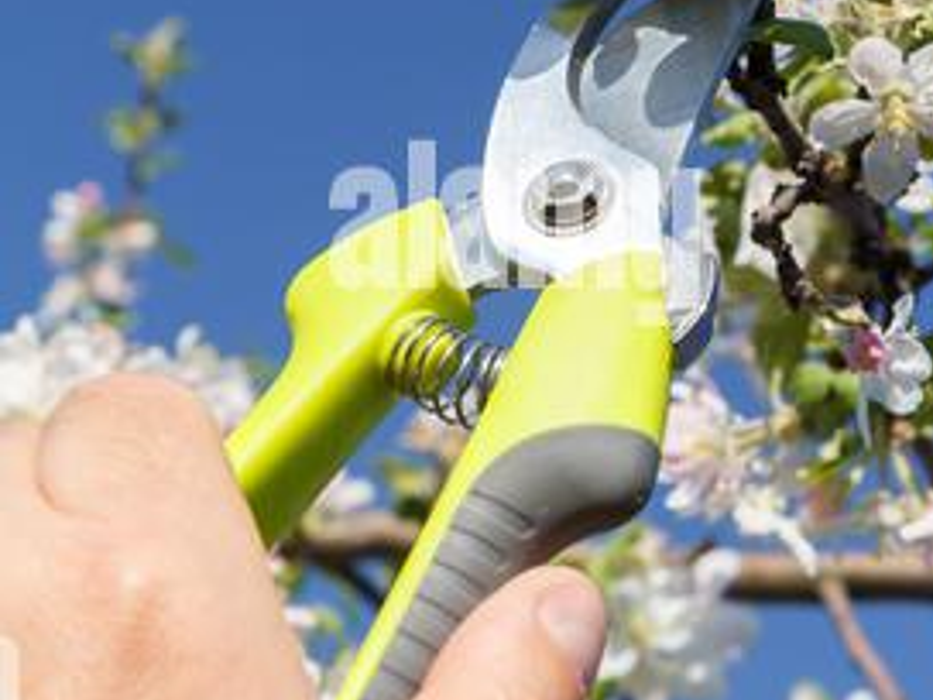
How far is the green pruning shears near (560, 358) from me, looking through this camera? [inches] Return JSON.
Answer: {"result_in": 23.4}
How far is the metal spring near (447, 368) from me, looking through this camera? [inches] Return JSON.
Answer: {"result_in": 24.6}
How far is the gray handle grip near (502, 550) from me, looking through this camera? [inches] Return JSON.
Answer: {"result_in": 22.6}
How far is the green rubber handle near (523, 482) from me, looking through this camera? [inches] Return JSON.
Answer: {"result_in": 22.7}
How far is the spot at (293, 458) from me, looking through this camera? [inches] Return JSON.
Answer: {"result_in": 24.6}
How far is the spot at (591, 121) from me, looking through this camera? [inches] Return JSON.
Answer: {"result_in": 26.0}
